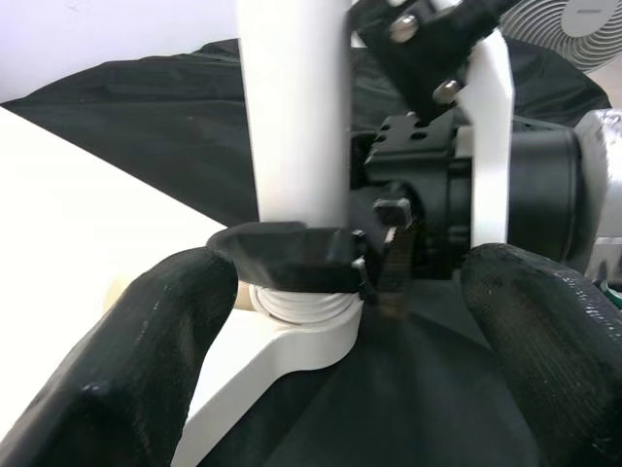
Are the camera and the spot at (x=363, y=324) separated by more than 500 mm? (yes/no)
no
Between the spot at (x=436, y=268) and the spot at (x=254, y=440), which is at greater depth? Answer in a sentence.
I'd go with the spot at (x=254, y=440).
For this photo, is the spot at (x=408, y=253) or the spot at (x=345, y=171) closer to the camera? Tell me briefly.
Looks like the spot at (x=408, y=253).
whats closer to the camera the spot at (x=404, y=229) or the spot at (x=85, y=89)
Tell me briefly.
The spot at (x=404, y=229).
